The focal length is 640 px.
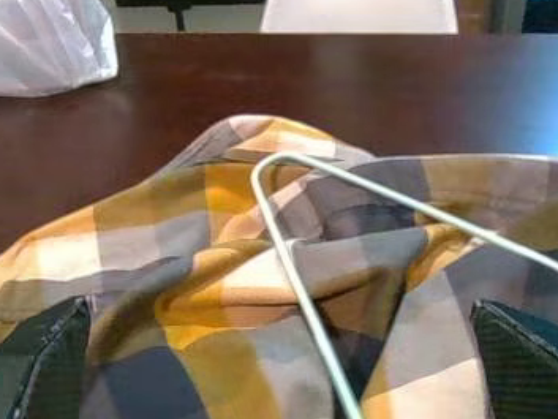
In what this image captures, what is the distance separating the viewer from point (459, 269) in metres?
0.262

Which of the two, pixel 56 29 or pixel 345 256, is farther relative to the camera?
pixel 56 29

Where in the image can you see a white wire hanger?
[345, 392]

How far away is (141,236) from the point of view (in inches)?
13.65

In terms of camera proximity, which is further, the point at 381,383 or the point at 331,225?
the point at 331,225

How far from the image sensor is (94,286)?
31.0cm

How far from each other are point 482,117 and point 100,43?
1.275ft

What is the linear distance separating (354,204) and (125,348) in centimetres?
13.8

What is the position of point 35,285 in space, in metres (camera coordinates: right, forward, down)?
(-0.125, 0.315, 0.038)

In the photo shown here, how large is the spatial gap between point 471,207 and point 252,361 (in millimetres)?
141

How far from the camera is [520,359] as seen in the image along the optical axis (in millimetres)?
98

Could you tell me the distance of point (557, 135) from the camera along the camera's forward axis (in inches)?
18.78

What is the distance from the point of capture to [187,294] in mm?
267

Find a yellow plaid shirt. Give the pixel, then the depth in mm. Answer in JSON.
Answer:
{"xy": [182, 399], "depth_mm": 226}

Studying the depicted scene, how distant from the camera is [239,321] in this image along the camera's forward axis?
265 millimetres

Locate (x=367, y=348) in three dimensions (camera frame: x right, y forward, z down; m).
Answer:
(0.033, 0.247, 0.053)

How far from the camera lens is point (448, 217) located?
30.1 centimetres

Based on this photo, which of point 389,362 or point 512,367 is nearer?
point 512,367

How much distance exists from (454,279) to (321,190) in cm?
9.8
